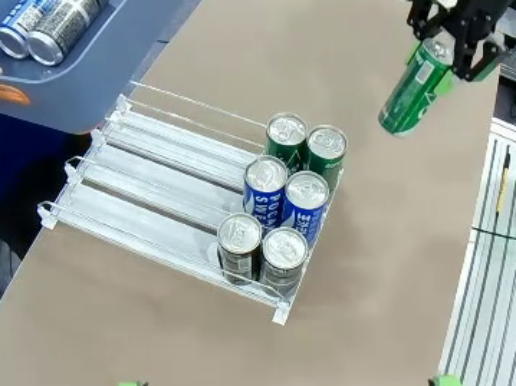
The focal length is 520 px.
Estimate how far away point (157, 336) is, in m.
0.65
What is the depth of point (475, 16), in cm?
51.2
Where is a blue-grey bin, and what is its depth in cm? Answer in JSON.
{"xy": [69, 95], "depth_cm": 44.6}
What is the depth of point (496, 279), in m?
0.89
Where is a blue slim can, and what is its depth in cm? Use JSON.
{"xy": [265, 174], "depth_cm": 60.8}
